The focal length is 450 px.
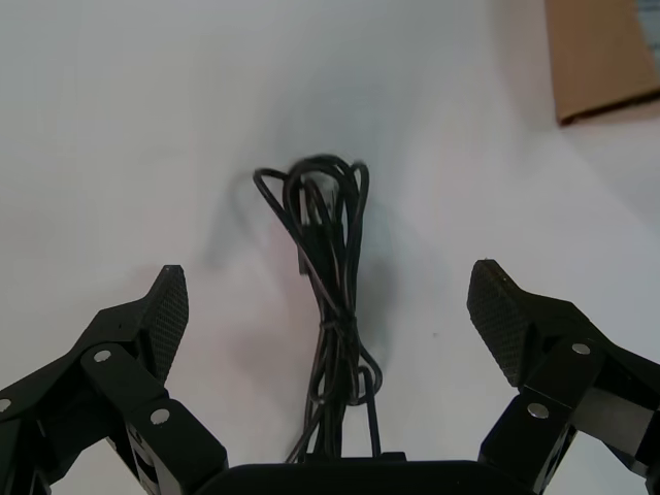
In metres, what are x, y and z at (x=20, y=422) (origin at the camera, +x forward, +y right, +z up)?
(0.078, -0.057, -0.032)

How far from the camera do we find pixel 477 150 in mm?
208

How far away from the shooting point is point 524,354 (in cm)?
12.0

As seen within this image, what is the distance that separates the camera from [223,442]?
17.7cm

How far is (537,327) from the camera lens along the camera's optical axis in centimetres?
11.4

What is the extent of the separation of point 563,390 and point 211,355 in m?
0.13

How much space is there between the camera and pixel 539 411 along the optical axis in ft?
0.27

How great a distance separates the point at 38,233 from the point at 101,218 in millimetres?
22

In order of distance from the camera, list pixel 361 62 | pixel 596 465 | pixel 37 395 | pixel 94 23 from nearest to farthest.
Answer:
pixel 37 395, pixel 94 23, pixel 361 62, pixel 596 465

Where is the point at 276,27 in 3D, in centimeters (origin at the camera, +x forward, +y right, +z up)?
(17.7, -2.1, 8.7)

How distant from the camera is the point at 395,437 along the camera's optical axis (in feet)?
0.66

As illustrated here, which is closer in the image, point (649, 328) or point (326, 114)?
point (326, 114)

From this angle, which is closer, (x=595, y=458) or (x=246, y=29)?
(x=246, y=29)

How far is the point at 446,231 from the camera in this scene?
0.20 m

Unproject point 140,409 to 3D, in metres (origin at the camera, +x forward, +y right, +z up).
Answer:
(0.080, -0.035, -0.030)

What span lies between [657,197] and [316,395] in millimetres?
202

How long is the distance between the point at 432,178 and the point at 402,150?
19 millimetres

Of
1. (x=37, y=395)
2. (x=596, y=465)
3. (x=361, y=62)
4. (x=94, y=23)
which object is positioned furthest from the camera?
(x=596, y=465)

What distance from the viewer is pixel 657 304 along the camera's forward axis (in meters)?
0.24

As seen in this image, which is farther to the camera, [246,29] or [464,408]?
[464,408]

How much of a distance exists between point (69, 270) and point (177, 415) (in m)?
0.10

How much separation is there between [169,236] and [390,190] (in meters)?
0.09

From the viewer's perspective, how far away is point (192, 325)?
171mm
